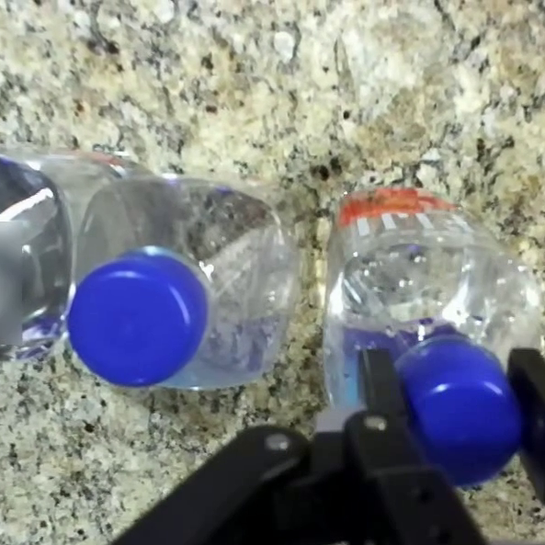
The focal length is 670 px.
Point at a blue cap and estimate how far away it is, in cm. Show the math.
Position in the image: (140, 301)
Opposite edges: (68, 313), (205, 325)
Apparent size = √((205 − 68)² + (325 − 313)²) = 138 px
Real size ≈ 3.0 cm
Depth = focal length × real size / apparent size = 670 × 3.0 / 138 = 14.6 cm
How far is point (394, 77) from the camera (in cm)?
31.0
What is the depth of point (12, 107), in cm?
31.4
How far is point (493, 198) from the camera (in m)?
0.323
